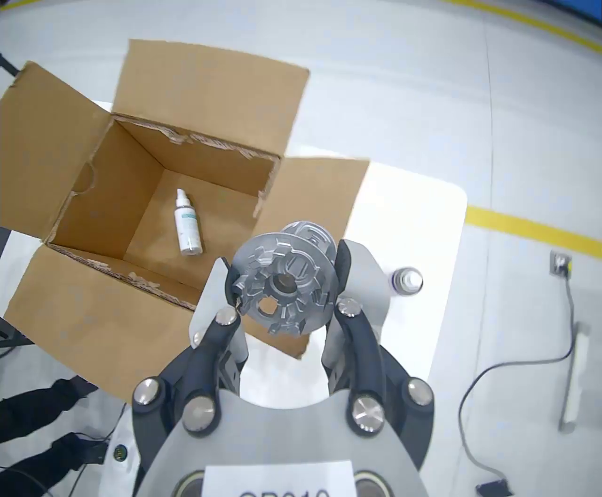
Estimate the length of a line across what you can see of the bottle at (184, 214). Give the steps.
Real size: about 13.0 cm
Edge pixels: (180, 189), (192, 254)
Apparent size = sqrt((192 - 180)^2 + (254 - 189)^2) = 66 px
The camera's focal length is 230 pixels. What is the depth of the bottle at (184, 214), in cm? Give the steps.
Depth = focal length * real size / apparent size = 230 * 13.0 / 66 = 45.3 cm
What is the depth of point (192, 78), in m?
0.33
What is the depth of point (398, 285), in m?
0.35
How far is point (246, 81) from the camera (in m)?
0.32
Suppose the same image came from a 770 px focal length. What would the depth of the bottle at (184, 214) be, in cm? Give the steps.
Depth = focal length * real size / apparent size = 770 * 13.0 / 66 = 151.7 cm
